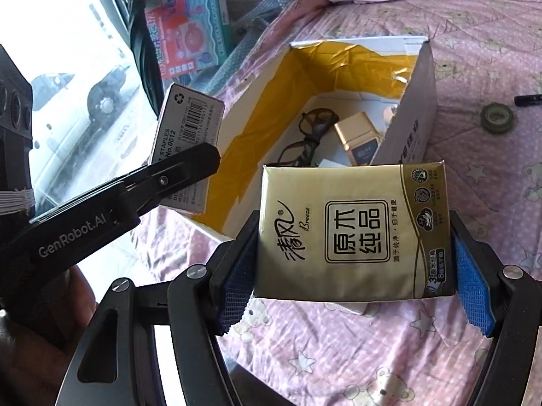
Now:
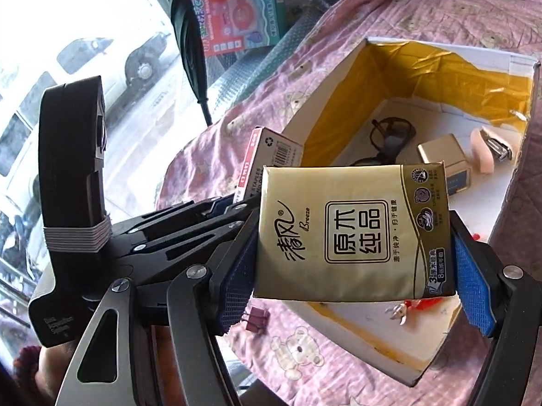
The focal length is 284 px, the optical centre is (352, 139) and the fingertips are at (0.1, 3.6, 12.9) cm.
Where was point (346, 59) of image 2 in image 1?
[273, 62]
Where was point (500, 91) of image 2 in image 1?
[403, 72]
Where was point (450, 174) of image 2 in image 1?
[361, 143]
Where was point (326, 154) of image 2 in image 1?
[262, 142]
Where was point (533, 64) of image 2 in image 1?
[422, 41]
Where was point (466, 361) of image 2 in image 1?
[399, 305]
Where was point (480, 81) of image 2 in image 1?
[386, 66]
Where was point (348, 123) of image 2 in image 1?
[280, 116]
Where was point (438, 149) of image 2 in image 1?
[351, 125]
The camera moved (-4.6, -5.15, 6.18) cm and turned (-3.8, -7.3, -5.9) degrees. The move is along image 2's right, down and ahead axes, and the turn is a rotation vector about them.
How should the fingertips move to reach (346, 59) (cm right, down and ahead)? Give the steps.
Match in image 1: (273, 62)
Lens distortion: too large to triangulate
Estimated depth ≈ 34.3 cm
Right of the camera ≈ -0.6 cm
Down from the camera ≈ -10.0 cm
From the fingertips = (right, down, depth) − fingertips = (-0.6, -10.0, 34.3) − (0.1, 3.6, 12.9) = (-0.7, -13.6, 21.4) cm
Would the fingertips close on that exact spot? no
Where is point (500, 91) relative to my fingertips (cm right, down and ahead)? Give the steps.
Match in image 1: (403, 72)
Lens distortion: too large to triangulate
Estimated depth ≈ 30.0 cm
Right of the camera ≈ 17.5 cm
Down from the camera ≈ -5.7 cm
From the fingertips = (right, down, depth) − fingertips = (17.5, -5.7, 30.0) − (0.1, 3.6, 12.9) = (17.4, -9.3, 17.1) cm
Would the fingertips close on that exact spot? no
